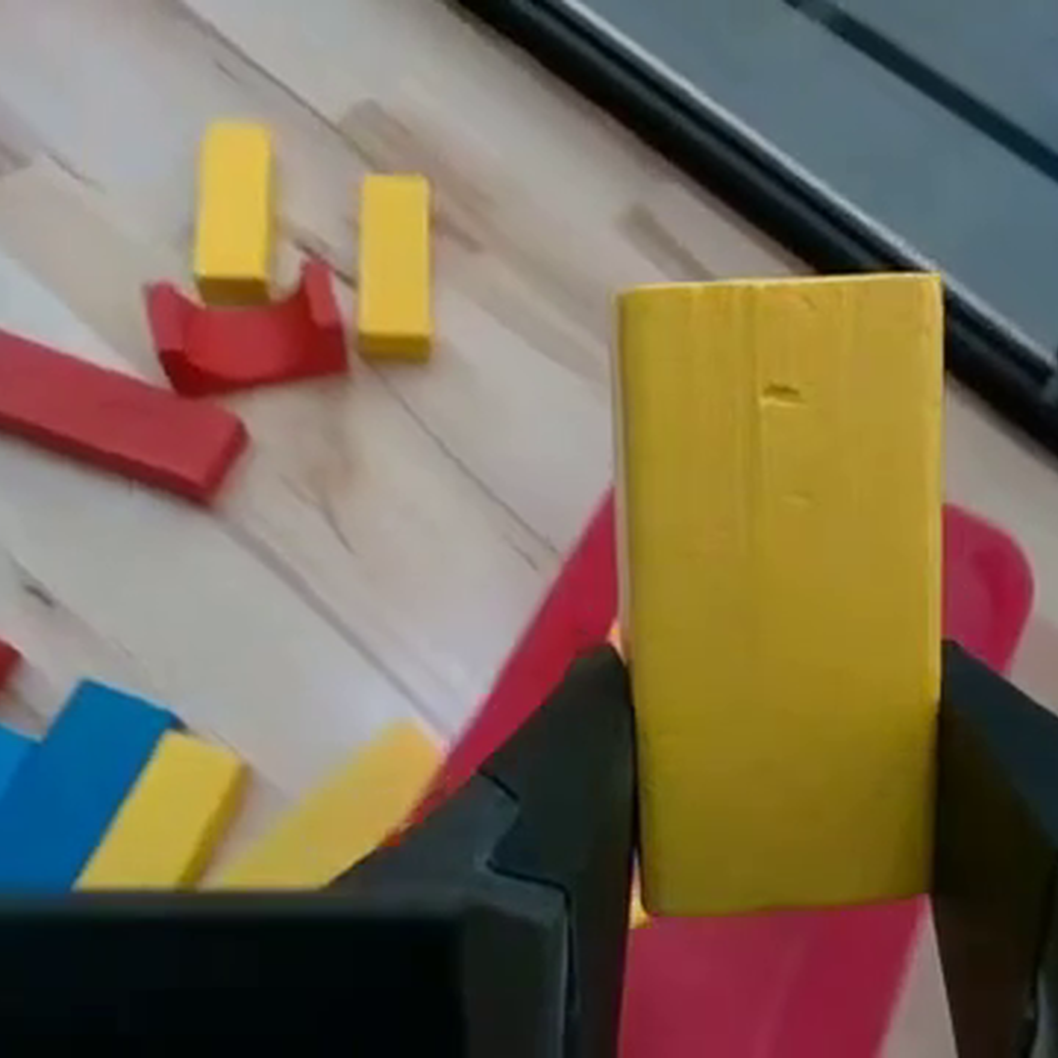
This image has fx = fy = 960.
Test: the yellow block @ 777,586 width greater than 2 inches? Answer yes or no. No.
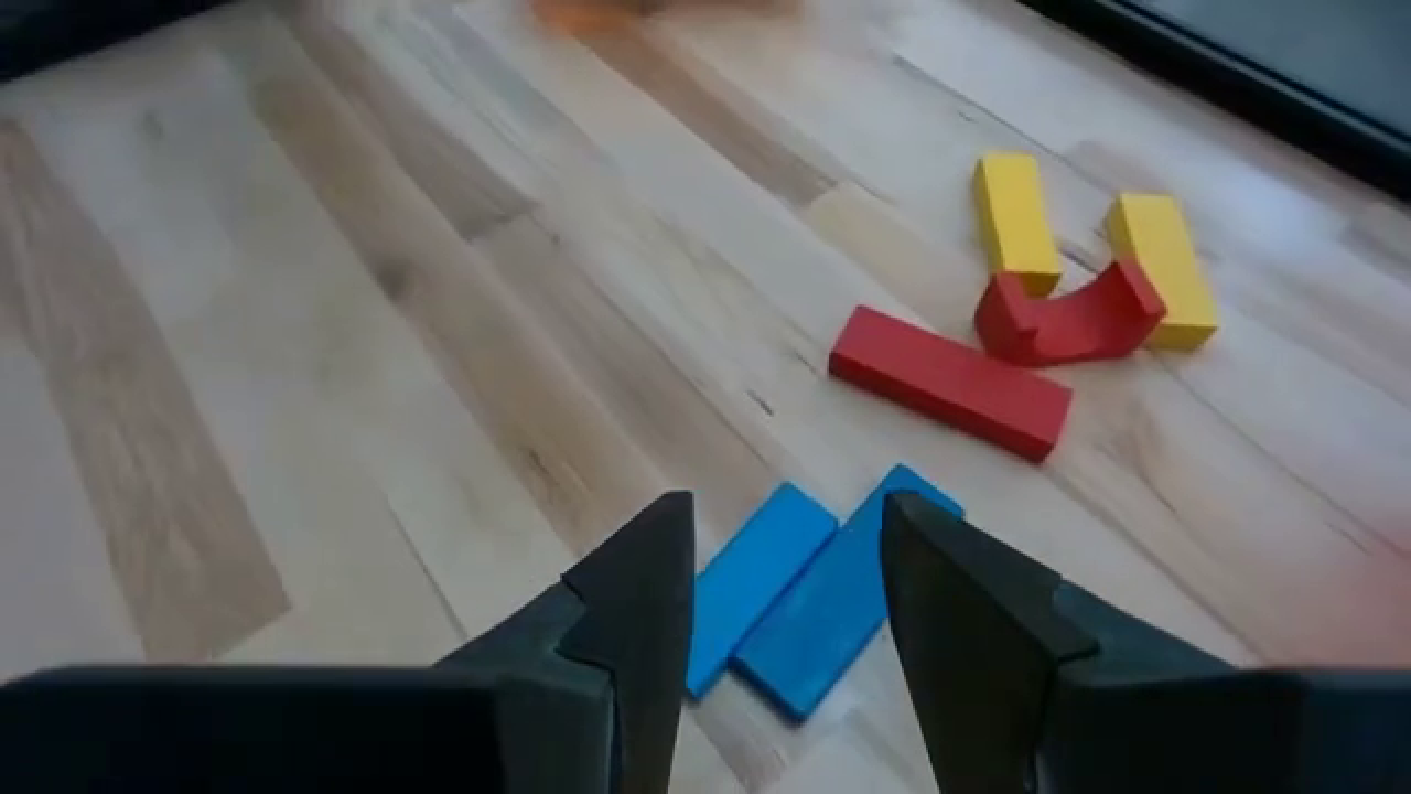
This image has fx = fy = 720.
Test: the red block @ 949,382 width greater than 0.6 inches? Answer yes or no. Yes.
